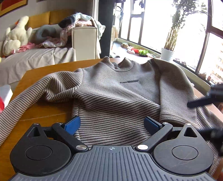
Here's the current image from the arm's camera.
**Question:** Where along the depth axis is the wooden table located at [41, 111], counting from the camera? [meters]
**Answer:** 0.166 meters

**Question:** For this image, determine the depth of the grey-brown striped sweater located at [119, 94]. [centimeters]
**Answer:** 18.4 centimeters

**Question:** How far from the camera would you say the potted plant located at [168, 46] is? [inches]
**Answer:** 63.6 inches

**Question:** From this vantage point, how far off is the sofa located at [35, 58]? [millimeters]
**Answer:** 720 millimeters

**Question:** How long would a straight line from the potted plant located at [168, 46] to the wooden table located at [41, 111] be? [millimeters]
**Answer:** 2094 millimeters

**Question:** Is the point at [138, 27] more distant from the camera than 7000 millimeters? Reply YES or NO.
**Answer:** NO

